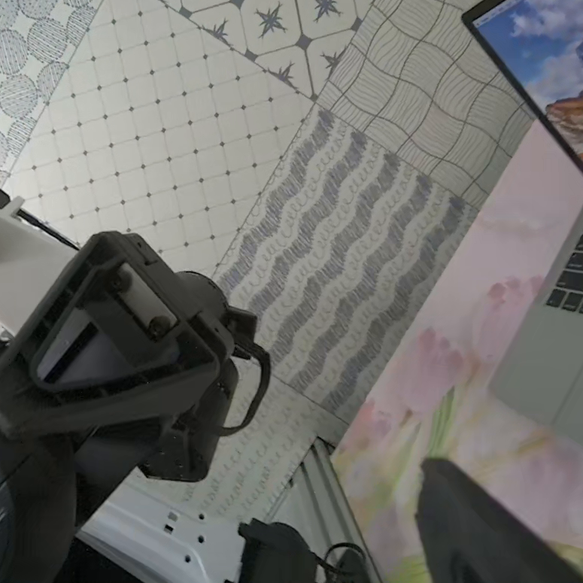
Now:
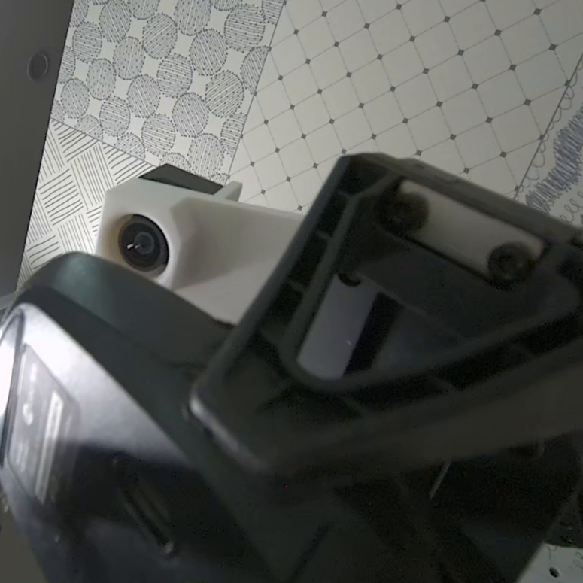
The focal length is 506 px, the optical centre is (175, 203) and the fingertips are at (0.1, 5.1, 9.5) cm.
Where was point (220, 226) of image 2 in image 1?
[1, 235]
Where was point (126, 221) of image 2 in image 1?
out of view
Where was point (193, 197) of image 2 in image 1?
out of view
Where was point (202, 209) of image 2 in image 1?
out of view
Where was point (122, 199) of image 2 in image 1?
out of view
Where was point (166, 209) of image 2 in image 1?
out of view
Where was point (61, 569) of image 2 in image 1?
out of view
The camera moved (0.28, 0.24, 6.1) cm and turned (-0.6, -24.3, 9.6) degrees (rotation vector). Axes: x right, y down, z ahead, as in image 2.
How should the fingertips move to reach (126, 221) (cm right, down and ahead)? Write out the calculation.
In image 1: out of view, so can't triangulate
Estimated depth ≈ 17.1 cm
Right of the camera = (x - centre x) · depth / focal length = (126 - 175) · 17.1 / 506 = -1.7 cm
Down from the camera = (y - centre y) · depth / focal length = (221 - 203) · 17.1 / 506 = 0.6 cm
From the fingertips = (right, down, depth) - fingertips = (-1.7, 0.6, 17.1) - (0.1, 5.1, 9.5) = (-1.8, -4.5, 7.6) cm
Is that point where the fingertips would close? no
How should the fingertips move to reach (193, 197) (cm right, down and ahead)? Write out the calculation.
In image 1: out of view, so can't triangulate
Estimated depth ≈ 16.3 cm
Right of the camera = (x - centre x) · depth / focal length = (193 - 175) · 16.3 / 506 = 0.6 cm
Down from the camera = (y - centre y) · depth / focal length = (197 - 203) · 16.3 / 506 = -0.2 cm
From the fingertips = (right, down, depth) - fingertips = (0.6, -0.2, 16.3) - (0.1, 5.1, 9.5) = (0.5, -5.3, 6.8) cm
Is that point where the fingertips would close? no
